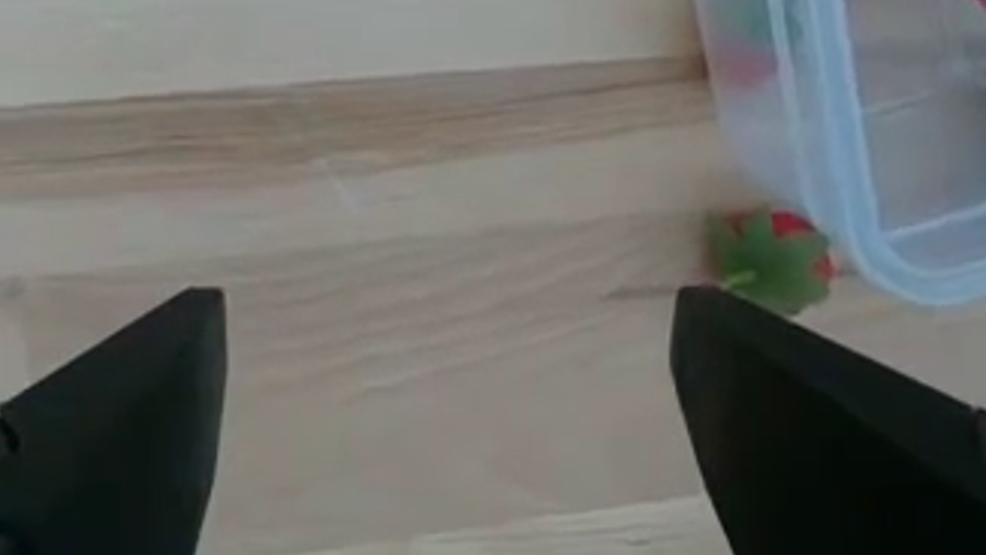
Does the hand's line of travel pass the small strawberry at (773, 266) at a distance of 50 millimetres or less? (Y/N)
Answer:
N
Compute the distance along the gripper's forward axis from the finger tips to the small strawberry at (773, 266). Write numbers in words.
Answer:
One hundred fifty millimetres
